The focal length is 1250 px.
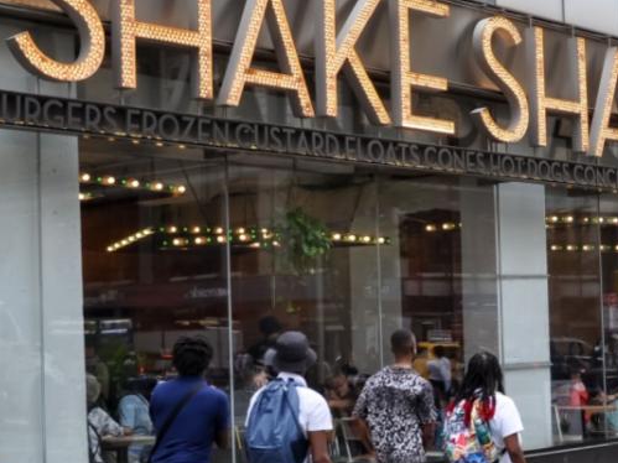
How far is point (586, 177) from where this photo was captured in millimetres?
14850

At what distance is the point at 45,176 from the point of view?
1076cm

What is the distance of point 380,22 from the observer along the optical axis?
42.9 feet

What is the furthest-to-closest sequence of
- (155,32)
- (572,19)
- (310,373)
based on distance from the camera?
(572,19) → (310,373) → (155,32)

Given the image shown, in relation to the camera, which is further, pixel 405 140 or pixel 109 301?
pixel 405 140

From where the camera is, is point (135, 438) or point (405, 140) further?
point (405, 140)

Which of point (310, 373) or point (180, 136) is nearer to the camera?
point (180, 136)

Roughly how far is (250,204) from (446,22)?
3090 mm

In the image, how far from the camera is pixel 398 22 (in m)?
12.8

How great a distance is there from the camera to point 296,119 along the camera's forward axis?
12.5 metres

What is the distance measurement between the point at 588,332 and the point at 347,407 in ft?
13.0

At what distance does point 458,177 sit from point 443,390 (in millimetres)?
2497

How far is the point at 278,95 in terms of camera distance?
1251 centimetres

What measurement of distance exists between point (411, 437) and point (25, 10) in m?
4.75

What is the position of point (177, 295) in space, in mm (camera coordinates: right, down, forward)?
(-1242, 607, 11938)

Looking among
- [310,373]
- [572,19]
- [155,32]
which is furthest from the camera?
[572,19]

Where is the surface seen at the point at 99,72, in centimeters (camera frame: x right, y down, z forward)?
(-184, -140, 1125)

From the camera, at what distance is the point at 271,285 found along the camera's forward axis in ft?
42.4

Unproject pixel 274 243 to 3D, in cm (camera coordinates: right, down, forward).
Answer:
(-36, 12, 1301)

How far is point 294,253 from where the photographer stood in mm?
13242

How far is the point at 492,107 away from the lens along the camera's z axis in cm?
1467

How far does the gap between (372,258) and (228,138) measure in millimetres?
3256

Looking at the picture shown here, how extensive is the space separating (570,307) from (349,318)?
11.2ft
